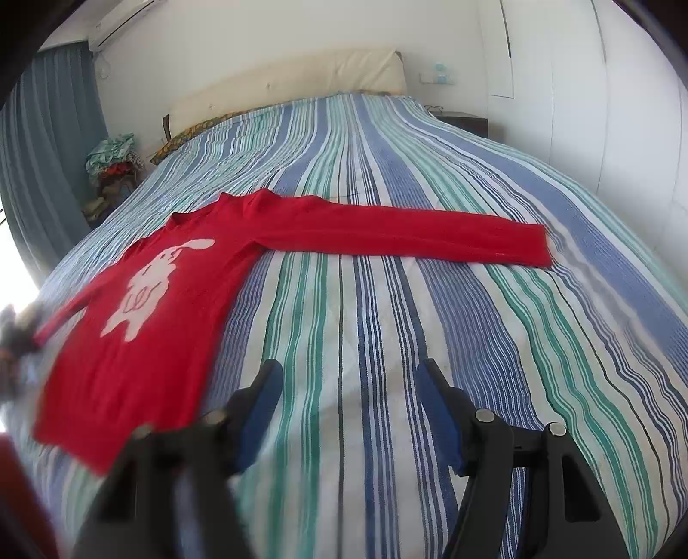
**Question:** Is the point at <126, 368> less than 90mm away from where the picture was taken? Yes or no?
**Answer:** No

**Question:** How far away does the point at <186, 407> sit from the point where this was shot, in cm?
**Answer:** 15.8cm or so.

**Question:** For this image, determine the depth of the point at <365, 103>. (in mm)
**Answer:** Roughly 1106mm from the viewpoint.

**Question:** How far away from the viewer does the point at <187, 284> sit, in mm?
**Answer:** The camera is 277mm from the point at <187, 284>.

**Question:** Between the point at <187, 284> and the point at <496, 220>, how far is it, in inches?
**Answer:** I get 14.6in.

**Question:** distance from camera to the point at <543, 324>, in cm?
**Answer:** 16.8cm.

